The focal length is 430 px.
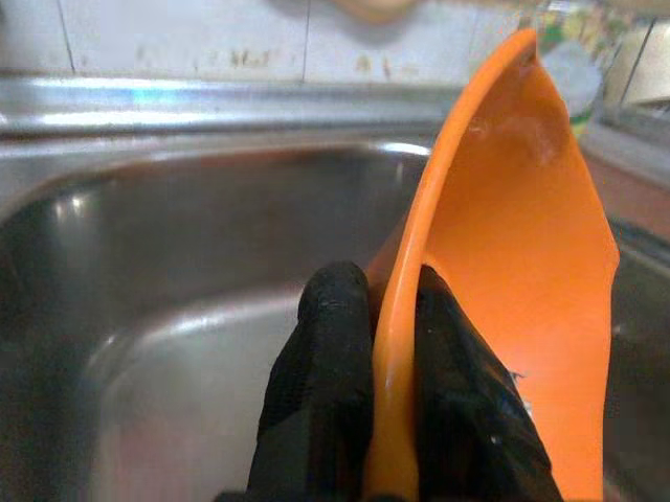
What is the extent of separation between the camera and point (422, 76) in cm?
43.3

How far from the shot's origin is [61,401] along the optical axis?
0.807ft

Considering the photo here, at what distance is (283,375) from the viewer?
0.062 metres

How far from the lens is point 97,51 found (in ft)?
1.014

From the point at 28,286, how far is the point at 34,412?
0.065 meters

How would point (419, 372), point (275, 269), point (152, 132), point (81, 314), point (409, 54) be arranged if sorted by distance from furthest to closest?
point (409, 54)
point (275, 269)
point (152, 132)
point (81, 314)
point (419, 372)

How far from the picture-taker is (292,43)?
36.2 centimetres

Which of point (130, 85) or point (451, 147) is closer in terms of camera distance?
point (451, 147)

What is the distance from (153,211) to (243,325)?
0.121 m

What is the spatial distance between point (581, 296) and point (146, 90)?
322 millimetres

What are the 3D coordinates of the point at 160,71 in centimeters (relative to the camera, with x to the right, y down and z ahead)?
(-13.9, -14.2, 33.3)

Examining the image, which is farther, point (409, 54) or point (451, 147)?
point (409, 54)

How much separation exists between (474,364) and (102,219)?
0.872ft

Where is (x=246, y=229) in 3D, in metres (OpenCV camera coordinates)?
(-0.071, -0.018, 0.331)

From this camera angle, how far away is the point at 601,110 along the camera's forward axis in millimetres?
454

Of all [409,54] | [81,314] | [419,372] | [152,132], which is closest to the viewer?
[419,372]

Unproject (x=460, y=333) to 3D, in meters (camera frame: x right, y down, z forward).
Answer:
(0.019, 0.013, 0.066)

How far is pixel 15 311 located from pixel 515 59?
243 mm

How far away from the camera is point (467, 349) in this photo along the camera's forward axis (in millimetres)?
63

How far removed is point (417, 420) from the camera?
63 mm

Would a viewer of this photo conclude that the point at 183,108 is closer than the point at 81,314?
No

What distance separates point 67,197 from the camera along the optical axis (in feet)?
0.808

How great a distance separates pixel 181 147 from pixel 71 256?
9.9 cm
